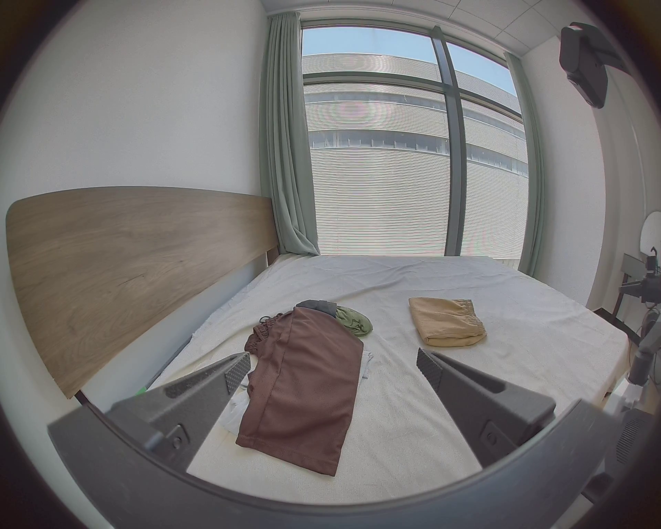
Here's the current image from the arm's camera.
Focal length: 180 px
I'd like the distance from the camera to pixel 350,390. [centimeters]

Around 33.0 centimeters.

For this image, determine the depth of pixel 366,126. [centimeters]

That's 127.5 centimeters.

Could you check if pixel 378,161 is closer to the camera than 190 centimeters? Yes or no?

yes

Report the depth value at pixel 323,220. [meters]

1.471 meters or so.

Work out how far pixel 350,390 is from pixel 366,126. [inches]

About 68.8 inches, straight-line.

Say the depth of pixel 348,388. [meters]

Roughly 0.330 meters from the viewpoint.

